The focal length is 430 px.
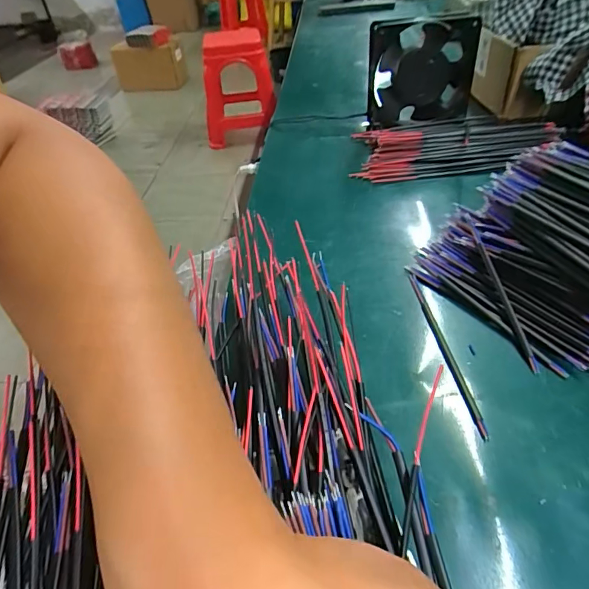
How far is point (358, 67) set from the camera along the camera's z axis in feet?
2.467

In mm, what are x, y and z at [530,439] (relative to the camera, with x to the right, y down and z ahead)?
(136, 84, 248)

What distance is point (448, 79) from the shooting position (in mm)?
525

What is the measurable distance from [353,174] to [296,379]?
306 millimetres

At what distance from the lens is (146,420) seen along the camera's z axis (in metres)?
0.138

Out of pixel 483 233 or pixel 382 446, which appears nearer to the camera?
pixel 382 446

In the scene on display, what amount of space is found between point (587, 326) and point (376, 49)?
15.40 inches

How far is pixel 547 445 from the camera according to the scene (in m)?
0.245

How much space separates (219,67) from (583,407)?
2027mm

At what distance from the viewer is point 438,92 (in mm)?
532

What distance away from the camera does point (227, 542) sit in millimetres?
126

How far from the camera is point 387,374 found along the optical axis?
0.947 feet

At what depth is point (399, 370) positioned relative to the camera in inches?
11.35

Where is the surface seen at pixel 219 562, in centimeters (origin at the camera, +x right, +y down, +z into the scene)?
(-2.1, 7.5, 12.1)

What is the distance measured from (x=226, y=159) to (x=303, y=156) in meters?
1.517

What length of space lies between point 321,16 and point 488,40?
2.155 feet

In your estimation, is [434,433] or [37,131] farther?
[434,433]

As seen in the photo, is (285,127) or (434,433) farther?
(285,127)

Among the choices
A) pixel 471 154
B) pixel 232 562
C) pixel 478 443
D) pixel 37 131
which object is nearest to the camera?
pixel 232 562

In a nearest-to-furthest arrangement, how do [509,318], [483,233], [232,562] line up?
1. [232,562]
2. [509,318]
3. [483,233]

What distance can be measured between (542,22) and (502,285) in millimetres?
397

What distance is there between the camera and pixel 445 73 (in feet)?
1.699

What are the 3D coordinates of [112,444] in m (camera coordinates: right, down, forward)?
(-0.058, 0.048, 0.138)
